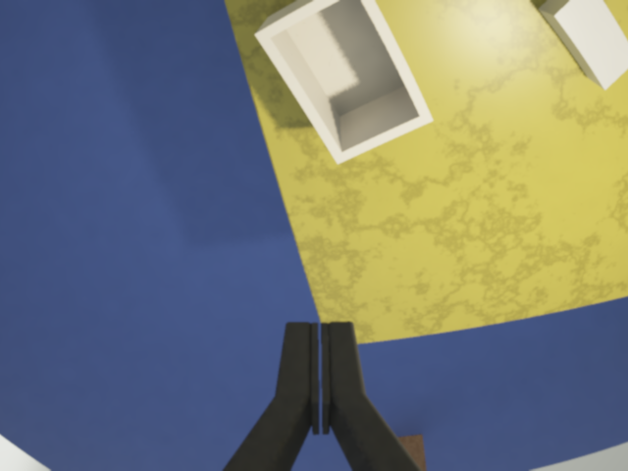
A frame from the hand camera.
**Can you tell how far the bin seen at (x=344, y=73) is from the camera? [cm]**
About 33.9 cm.

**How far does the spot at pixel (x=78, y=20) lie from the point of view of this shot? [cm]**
About 102.2 cm.

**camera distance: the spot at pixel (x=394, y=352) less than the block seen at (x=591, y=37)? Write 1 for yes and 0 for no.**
0

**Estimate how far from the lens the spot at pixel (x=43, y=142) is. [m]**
About 1.288 m.

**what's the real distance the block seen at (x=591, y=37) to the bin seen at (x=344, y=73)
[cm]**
About 21.9 cm.

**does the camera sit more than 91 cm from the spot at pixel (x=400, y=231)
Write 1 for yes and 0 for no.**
0

